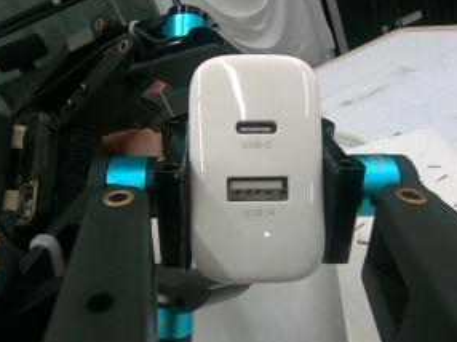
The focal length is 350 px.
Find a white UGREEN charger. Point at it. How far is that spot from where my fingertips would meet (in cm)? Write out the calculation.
Where the fingertips would meet: at (244, 180), depth ≈ 11.2 cm
White UGREEN charger: at (256, 146), depth ≈ 9.4 cm
Forward = object depth - fingertip depth = 9.4 - 11.2 = -1.8 cm
Right of the fingertips ≈ 0.2 cm
Down from the fingertips ≈ -1.0 cm
Straight-line distance = √(forward² + right² + down²) = √((-1.8)² + 0.2² + (-1.0)²) = 2.1 cm
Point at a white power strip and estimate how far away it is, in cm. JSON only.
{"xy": [446, 176], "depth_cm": 20.9}
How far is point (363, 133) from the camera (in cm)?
35.7
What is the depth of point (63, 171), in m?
0.150
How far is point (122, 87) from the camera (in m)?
0.140
